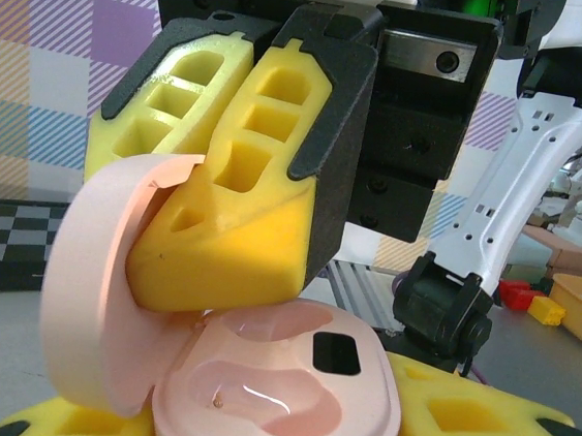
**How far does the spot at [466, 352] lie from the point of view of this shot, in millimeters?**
373

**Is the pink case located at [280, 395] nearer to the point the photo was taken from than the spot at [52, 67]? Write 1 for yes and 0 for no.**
1

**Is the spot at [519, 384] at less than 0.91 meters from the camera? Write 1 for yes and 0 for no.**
1

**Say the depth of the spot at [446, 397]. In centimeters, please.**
6.7

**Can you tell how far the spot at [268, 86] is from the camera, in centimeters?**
9.1

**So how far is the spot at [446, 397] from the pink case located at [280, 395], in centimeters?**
2.8

